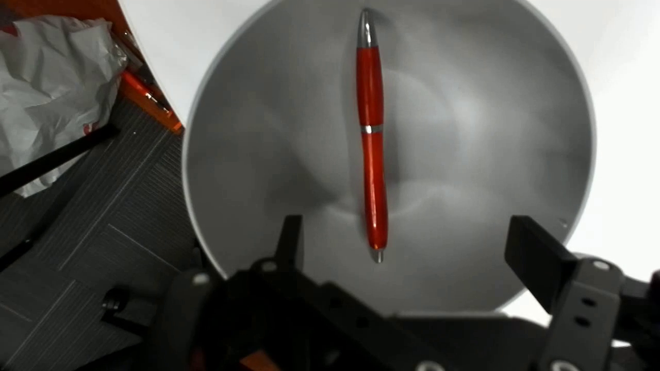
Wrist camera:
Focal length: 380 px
What's the additional depth of the point at (56, 224) compared with the point at (34, 49)? A rough figure will do.
15 inches
What is the distance between the camera and the white-grey bowl located at (495, 129)? A rough figure will do.
8 inches
In terms of distance from the camera, does the point at (402, 196) exceed the point at (39, 150)? (yes/no)
no
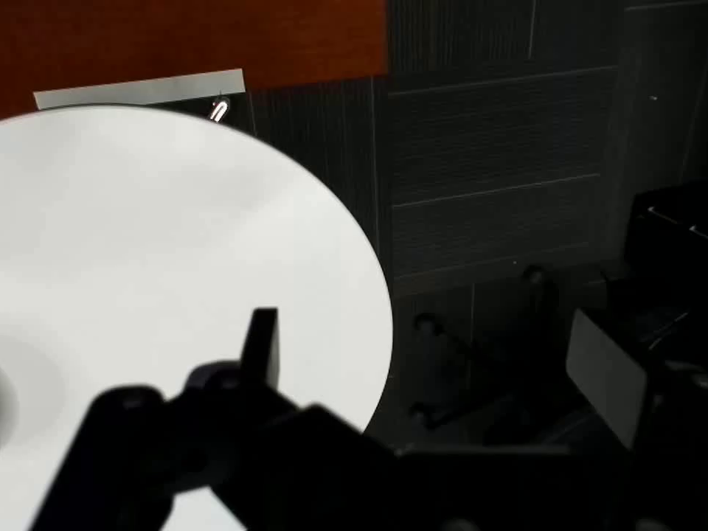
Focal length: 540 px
What is the distance between the camera and the point at (572, 107)? A rough figure will do.
79 inches
In terms of distance from the camera, does the point at (61, 273) exceed the point at (657, 170)? (yes/no)
no
